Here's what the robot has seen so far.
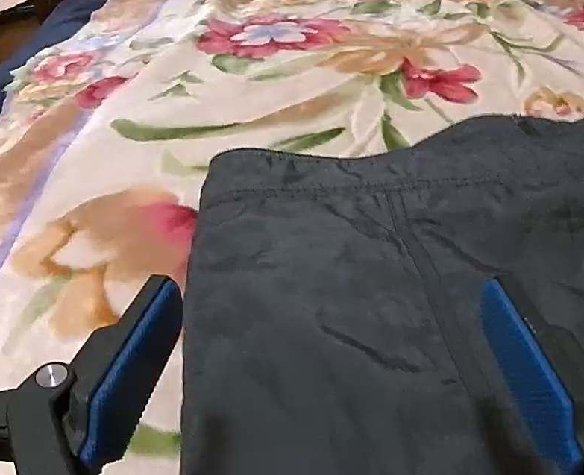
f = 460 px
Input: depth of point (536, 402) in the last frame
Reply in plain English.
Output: About 80 mm from the camera.
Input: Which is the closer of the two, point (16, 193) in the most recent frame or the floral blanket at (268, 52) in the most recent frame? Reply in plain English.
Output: point (16, 193) in the most recent frame
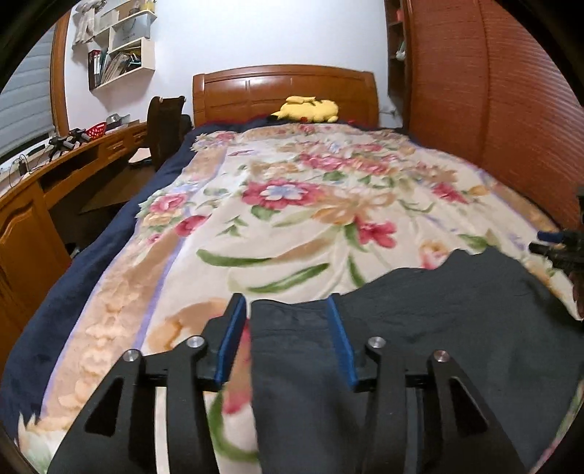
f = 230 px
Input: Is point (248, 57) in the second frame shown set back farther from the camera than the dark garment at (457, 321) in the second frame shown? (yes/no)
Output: Yes
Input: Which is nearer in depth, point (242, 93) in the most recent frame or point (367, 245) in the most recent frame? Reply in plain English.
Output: I'd say point (367, 245) in the most recent frame.
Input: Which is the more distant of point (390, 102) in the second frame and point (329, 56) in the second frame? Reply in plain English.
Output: That would be point (390, 102) in the second frame.
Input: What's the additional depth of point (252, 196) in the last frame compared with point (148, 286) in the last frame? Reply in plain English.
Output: It's 219 mm deeper.
